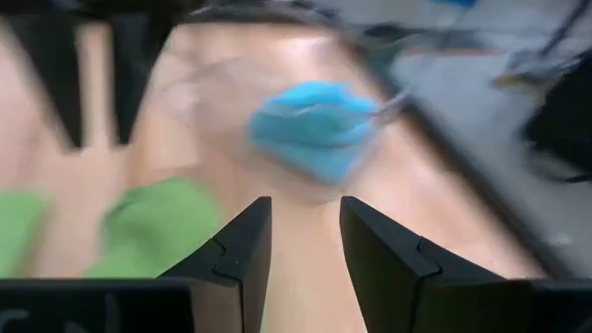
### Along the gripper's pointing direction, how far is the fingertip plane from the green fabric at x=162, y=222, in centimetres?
8.9

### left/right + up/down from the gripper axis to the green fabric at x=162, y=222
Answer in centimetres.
left by 8.7 and down by 6.2

